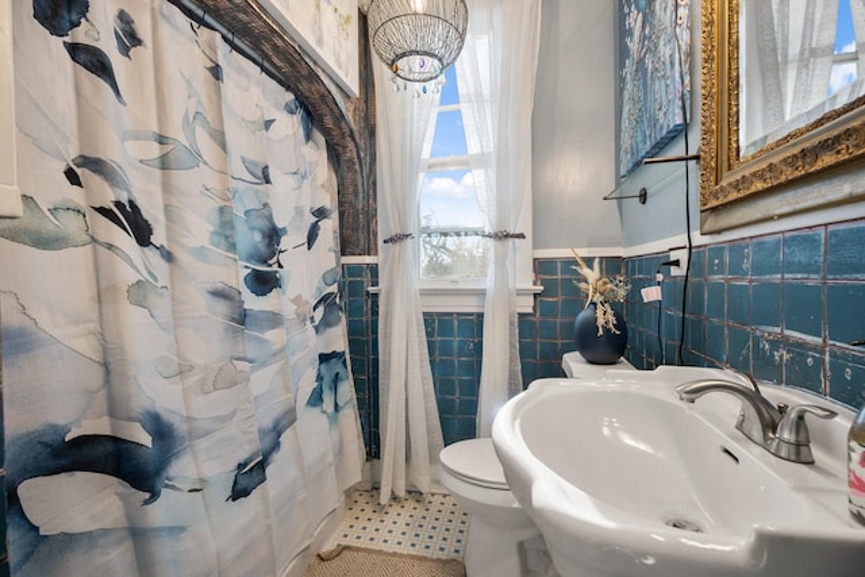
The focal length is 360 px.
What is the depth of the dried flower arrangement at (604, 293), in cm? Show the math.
Edges: (575, 251), (609, 332)
True span ≈ 34.8 cm
Apparent span = √((609 − 575)² + (332 − 251)²) = 88 px
Distance = focal length × true span / apparent span = 360 × 34.8 / 88 = 142.4 cm
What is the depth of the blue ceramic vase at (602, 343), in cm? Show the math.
Edges: (592, 302), (592, 364)
True span ≈ 23.9 cm
Apparent span = 364 − 302 = 62 px
Distance = focal length × true span / apparent span = 360 × 23.9 / 62 = 138.8 cm
